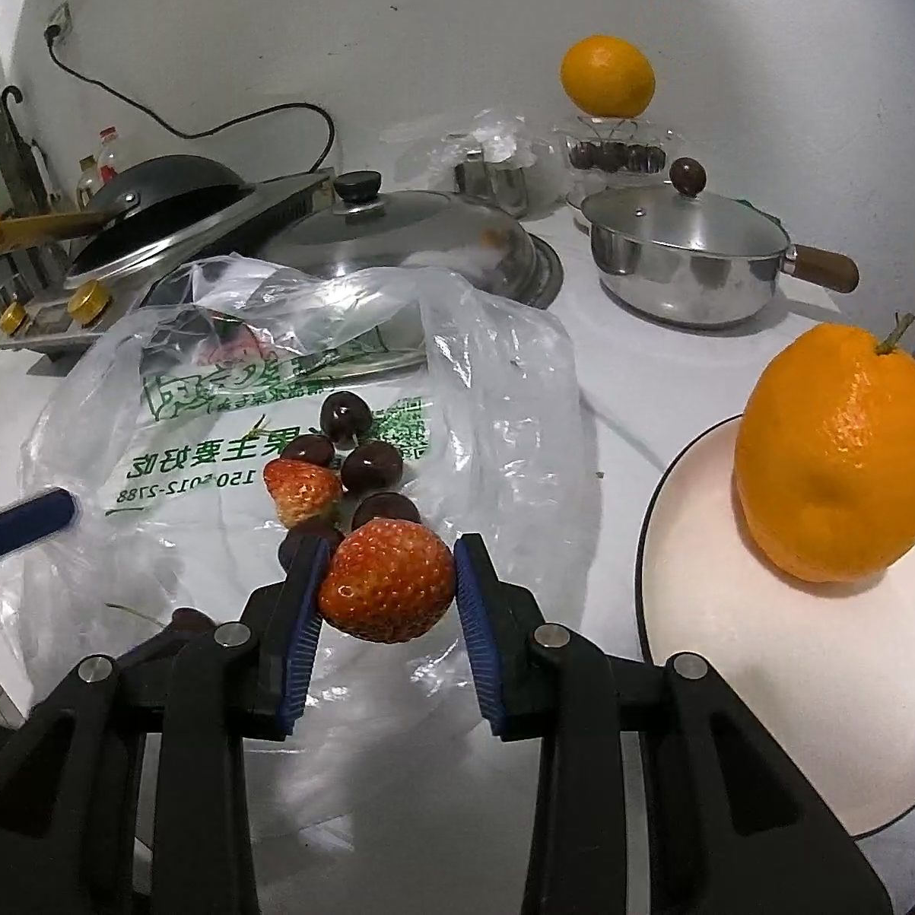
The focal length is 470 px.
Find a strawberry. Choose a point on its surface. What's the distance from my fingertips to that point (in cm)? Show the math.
Where the fingertips would meet: pixel (393, 554), depth ≈ 12.9 cm
Strawberry: pixel (389, 583), depth ≈ 10.0 cm
Forward = object depth - fingertip depth = 10.0 - 12.9 = -2.9 cm
Right of the fingertips ≈ -0.1 cm
Down from the fingertips ≈ -0.1 cm
Distance = √(forward² + right² + down²) = √((-2.9)² + (-0.1)² + (-0.1)²) = 2.9 cm
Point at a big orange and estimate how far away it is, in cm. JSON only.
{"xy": [605, 71], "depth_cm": 29.8}
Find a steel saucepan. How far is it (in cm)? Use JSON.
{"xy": [690, 257], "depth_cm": 23.3}
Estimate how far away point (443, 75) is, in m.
0.481
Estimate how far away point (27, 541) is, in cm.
14.1
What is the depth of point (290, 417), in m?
0.287
